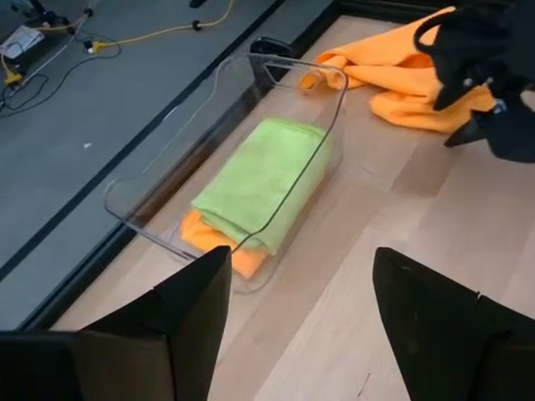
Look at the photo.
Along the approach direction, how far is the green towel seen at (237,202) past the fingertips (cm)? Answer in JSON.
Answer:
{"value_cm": 26.3}
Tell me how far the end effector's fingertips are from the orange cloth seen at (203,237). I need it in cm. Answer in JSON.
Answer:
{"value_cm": 29.4}
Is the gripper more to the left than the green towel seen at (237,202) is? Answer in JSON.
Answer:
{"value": false}
